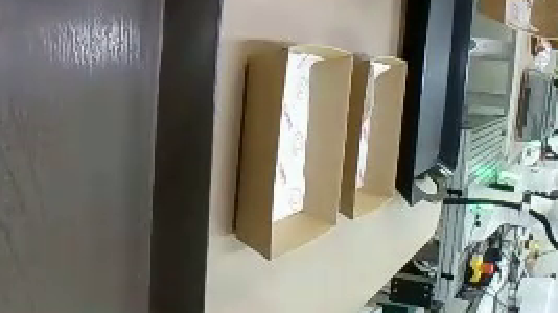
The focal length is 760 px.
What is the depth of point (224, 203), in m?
0.492
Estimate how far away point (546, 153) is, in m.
2.924
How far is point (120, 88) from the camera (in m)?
0.361
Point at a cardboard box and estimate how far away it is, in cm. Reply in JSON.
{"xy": [264, 226], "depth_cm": 50.6}
